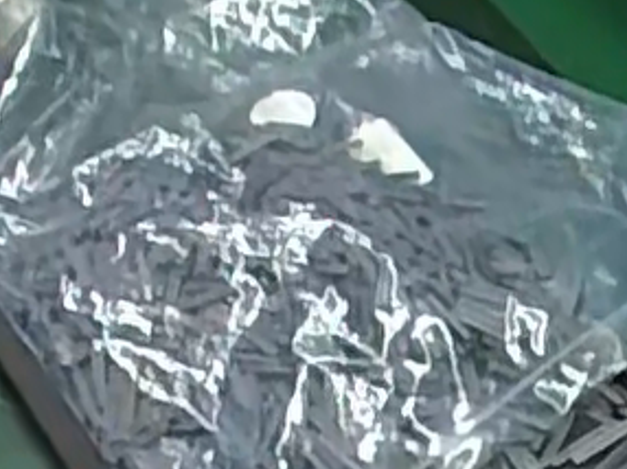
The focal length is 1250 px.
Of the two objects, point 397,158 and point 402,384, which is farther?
point 397,158

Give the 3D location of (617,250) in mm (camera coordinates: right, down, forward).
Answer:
(98, 6, 398)

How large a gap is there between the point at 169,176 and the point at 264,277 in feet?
0.194

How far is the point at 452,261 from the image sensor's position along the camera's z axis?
0.397m

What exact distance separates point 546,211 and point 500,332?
6.0cm

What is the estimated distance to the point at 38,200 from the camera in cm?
45.6

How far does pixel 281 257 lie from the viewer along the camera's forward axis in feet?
1.332

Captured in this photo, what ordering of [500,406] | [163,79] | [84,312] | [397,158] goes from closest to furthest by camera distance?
[500,406], [84,312], [397,158], [163,79]

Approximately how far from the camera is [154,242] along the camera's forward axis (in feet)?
1.368

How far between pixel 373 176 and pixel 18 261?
122 millimetres

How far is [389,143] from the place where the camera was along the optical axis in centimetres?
45.1

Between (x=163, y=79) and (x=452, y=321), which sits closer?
(x=452, y=321)

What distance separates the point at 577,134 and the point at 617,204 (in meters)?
0.045

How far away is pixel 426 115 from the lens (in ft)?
1.538

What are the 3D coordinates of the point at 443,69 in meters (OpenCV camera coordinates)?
(0.053, -0.067, 0.507)

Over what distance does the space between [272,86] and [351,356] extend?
15.8 centimetres

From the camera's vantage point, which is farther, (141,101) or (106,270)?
(141,101)

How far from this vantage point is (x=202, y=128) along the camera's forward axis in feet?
1.518

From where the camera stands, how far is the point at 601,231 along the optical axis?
1.335ft

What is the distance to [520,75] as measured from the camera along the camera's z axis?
19.28 inches

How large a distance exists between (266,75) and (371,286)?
0.144 metres

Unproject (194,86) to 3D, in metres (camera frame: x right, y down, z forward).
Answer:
(-0.047, -0.059, 0.502)

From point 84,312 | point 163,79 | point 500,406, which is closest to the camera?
point 500,406
